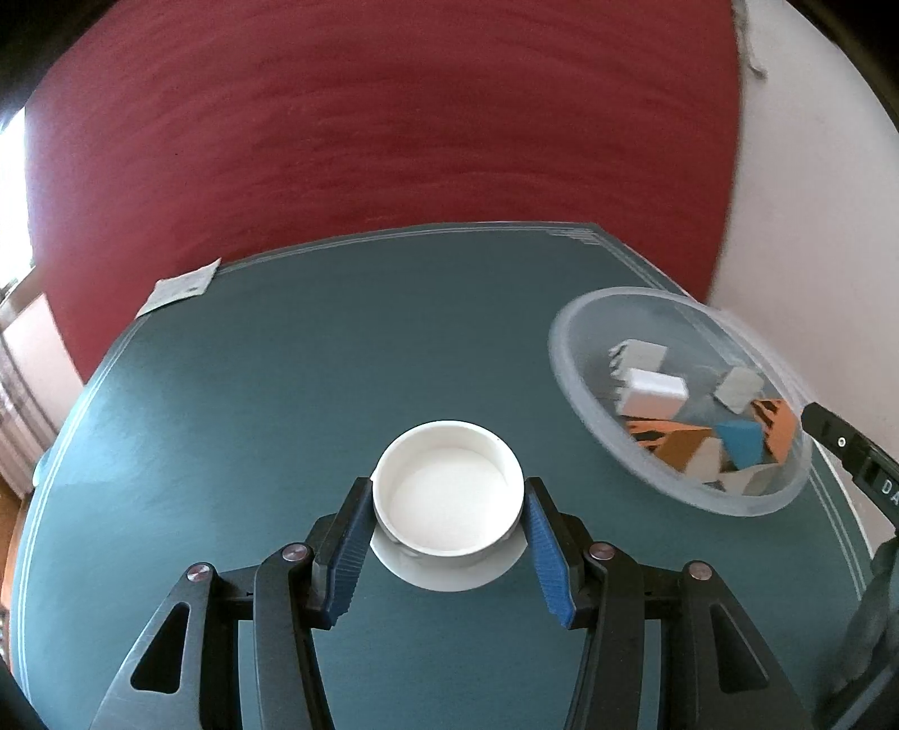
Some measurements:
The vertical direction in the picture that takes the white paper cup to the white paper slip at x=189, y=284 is up.
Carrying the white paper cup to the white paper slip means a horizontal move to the left in the frame.
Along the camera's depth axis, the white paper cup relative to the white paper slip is closer.
